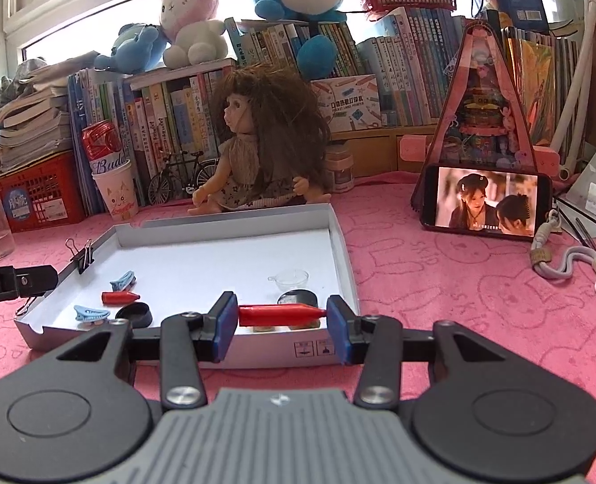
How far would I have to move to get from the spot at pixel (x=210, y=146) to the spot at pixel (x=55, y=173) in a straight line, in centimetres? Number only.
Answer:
33.6
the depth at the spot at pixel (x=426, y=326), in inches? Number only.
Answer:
9.5
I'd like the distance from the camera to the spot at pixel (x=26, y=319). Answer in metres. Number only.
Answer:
0.231
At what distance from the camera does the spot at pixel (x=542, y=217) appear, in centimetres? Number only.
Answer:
31.2
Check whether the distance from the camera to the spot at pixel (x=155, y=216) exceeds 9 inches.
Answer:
Yes
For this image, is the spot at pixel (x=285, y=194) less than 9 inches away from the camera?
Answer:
No
